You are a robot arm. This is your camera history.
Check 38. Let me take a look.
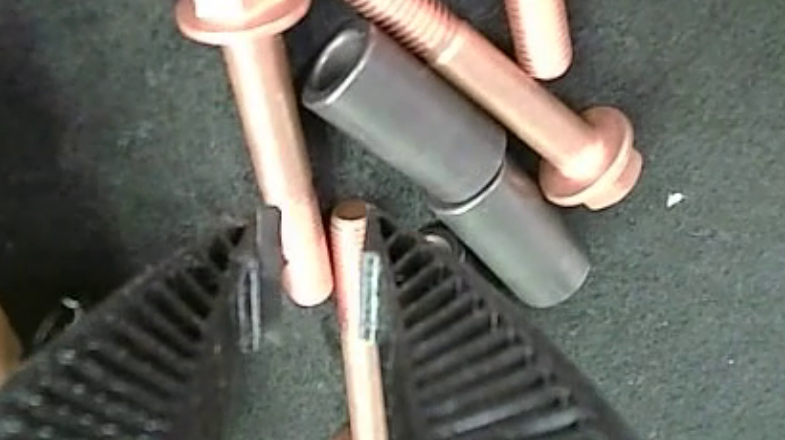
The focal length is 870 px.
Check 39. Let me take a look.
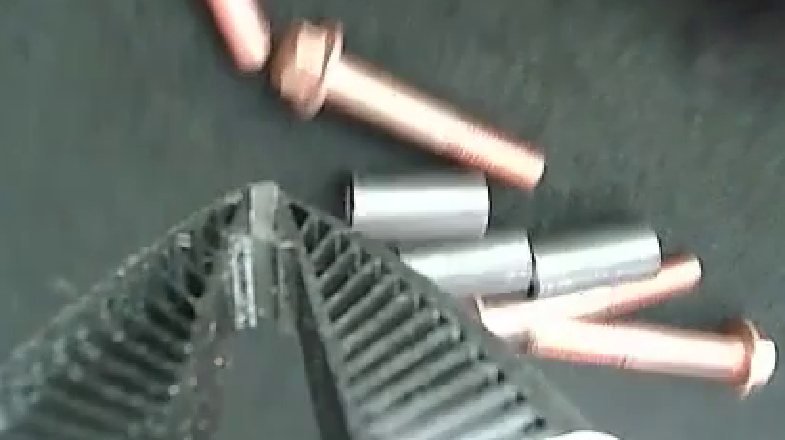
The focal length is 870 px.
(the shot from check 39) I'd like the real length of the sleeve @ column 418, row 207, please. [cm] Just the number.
3

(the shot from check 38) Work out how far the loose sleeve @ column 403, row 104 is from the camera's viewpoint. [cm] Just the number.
16

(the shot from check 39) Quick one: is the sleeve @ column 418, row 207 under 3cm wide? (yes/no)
yes

